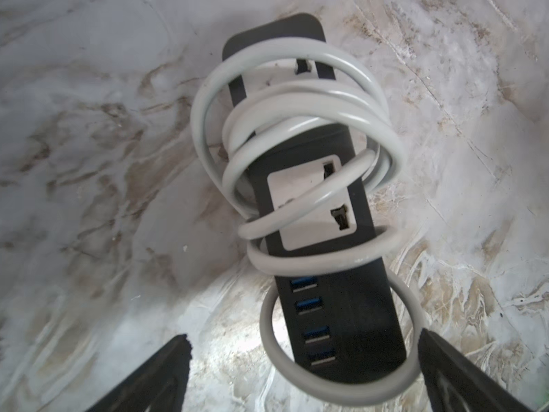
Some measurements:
Q1. lateral/vertical alignment correction for the power strip located at (x=358, y=313)
A1. Right 2.2 centimeters and up 0.8 centimeters

Q2. find the forward offset of the power strip located at (x=358, y=313) from the fingertips along the approach axis
A2. 0.9 centimeters

